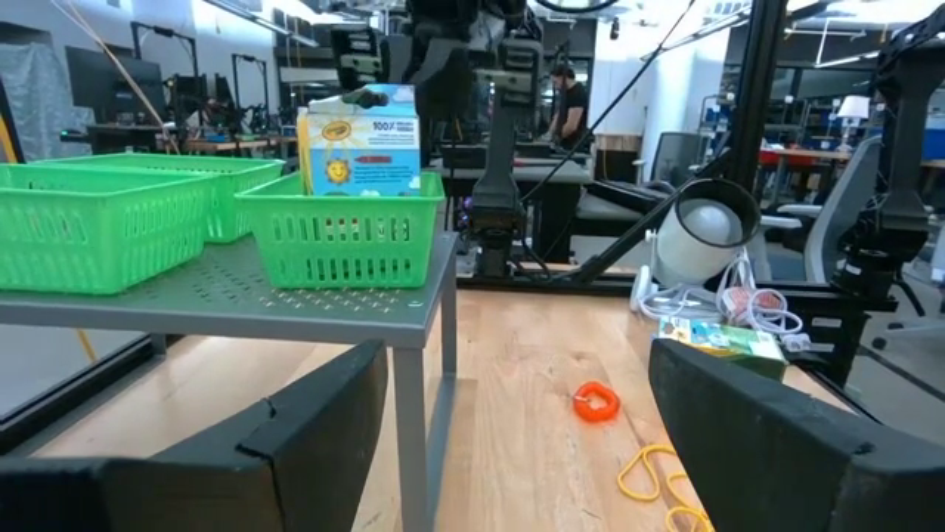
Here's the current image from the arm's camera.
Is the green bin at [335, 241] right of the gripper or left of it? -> left
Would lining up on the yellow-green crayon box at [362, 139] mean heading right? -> nope
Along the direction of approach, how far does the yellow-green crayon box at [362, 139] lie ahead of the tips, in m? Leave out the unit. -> 0.214
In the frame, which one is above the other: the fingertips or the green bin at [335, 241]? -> the green bin at [335, 241]
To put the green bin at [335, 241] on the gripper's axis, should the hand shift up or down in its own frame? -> down
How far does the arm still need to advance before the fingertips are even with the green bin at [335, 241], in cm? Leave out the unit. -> 17.2
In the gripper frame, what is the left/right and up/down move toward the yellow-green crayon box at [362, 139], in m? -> left: 0.083 and up: 0.030
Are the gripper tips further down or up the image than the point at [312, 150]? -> down
